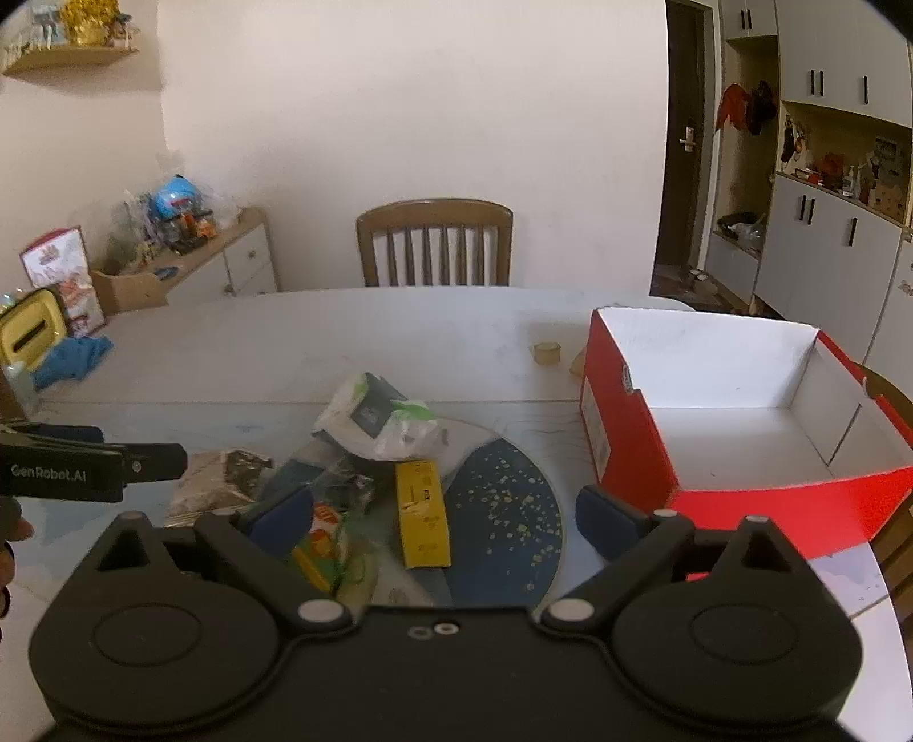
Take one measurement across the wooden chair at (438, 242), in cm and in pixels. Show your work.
True size ≈ 44.9 cm
Edge pixels: (357, 242), (512, 242)
Apparent size = 512 - 357 = 155 px
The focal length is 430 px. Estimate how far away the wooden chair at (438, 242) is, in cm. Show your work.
Distance from the camera = focal length * true size / apparent size = 430 * 44.9 / 155 = 124.6 cm
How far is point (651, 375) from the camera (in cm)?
38.2
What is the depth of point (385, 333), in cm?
55.4
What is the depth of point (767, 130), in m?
1.830
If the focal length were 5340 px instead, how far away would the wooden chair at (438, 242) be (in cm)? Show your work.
Distance from the camera = focal length * true size / apparent size = 5340 * 44.9 / 155 = 1546.9 cm
